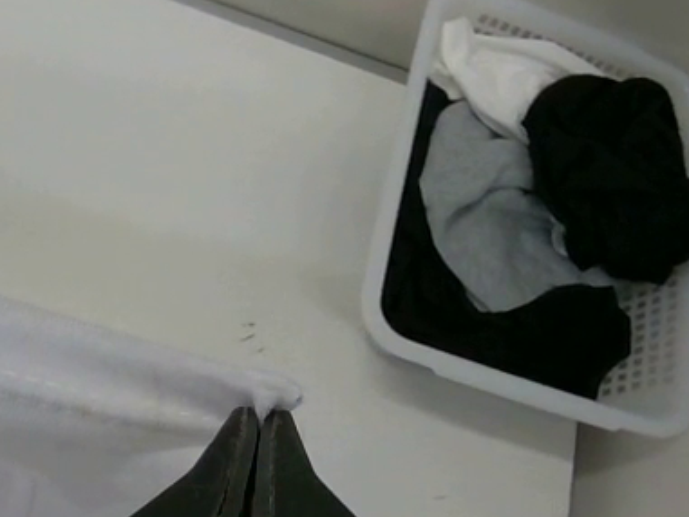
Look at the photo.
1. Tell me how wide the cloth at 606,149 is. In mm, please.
Around 113 millimetres
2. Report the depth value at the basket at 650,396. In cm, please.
Around 54.4 centimetres
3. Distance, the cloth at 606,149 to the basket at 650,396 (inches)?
Around 7.5 inches
